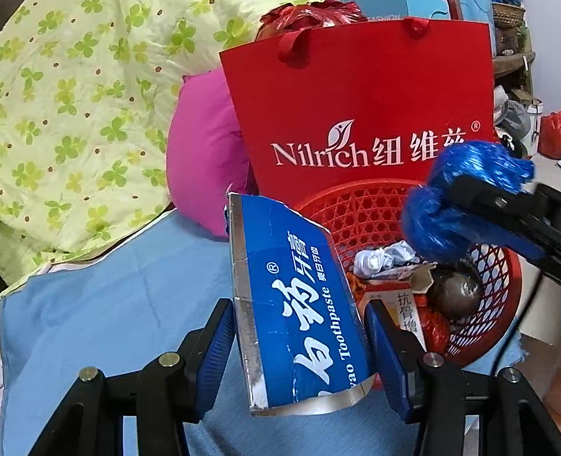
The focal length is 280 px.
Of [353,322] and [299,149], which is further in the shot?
[299,149]

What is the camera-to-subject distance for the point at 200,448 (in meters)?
0.228

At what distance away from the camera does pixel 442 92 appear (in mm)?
246

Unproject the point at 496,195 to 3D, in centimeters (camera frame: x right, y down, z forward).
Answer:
(10.3, -1.6, 10.5)

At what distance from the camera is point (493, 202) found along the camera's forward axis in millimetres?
105

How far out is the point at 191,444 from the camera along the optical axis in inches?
9.21

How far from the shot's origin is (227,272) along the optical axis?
47.3 centimetres

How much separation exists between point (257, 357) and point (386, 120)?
0.921ft

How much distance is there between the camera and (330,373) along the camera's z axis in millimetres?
86

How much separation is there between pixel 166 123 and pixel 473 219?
0.901m

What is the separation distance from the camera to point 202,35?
1.884 feet

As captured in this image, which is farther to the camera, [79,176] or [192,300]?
[79,176]

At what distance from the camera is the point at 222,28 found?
0.555 m

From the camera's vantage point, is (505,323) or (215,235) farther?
(215,235)

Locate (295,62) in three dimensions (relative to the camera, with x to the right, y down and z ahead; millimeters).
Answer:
(14, -177, 265)

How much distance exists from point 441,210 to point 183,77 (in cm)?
78.4

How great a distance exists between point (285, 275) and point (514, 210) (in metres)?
0.106
